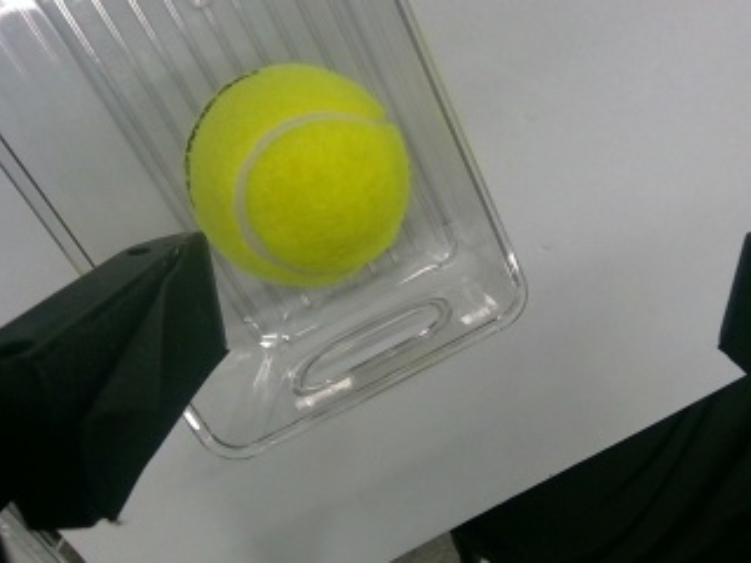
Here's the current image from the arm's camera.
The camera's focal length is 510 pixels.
Hey, how wide's the ball (cm)? No need to be exact. 6 centimeters.
Estimate depth: the tray. (in cm) No need to be exact. 22 centimeters.
Between the ball near column 299, row 174 and the tray near column 470, row 275, how far is it (cm)? No need to be exact. 11 centimeters.
How far back from the lens is the ball (cm)? No need to be exact. 13 centimeters.
